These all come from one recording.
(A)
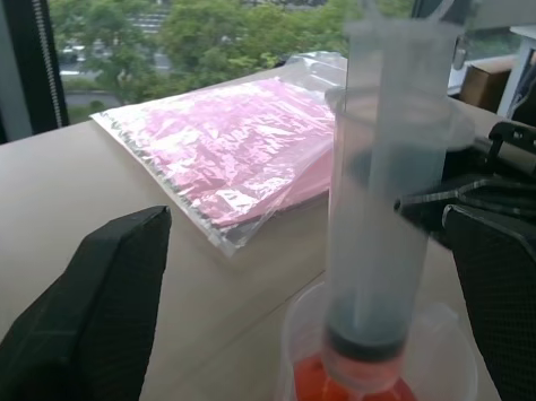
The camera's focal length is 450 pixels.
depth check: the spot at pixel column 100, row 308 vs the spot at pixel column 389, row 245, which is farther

spot at pixel column 389, row 245

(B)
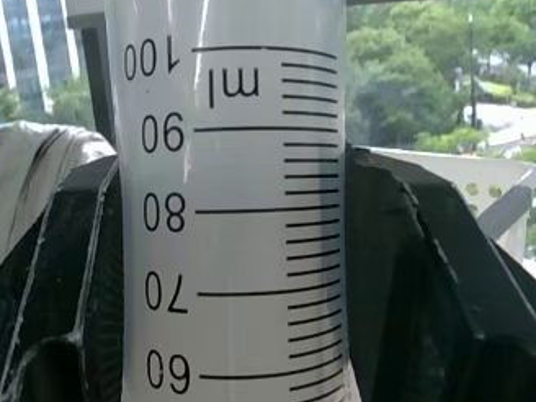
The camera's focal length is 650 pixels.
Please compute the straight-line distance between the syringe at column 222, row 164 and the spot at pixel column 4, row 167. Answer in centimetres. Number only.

101.0

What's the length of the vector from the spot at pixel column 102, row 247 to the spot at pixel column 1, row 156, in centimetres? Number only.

103.1

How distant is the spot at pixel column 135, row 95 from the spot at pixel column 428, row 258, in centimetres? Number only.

4.1

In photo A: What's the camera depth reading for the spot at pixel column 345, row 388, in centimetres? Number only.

19.9

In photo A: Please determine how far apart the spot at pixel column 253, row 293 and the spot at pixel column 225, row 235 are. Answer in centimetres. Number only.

6.1

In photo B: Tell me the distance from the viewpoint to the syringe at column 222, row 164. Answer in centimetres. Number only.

8.3

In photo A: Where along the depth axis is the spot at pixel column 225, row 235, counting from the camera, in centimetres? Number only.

39.0

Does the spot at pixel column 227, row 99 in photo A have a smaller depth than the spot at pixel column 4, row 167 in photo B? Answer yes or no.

Yes.

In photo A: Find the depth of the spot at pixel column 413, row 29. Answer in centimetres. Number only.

12.5

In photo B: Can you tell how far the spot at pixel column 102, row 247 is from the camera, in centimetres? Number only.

7.4

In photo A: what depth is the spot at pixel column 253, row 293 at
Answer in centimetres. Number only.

35.4

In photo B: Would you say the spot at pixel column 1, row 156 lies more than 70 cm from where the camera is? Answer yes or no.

Yes.

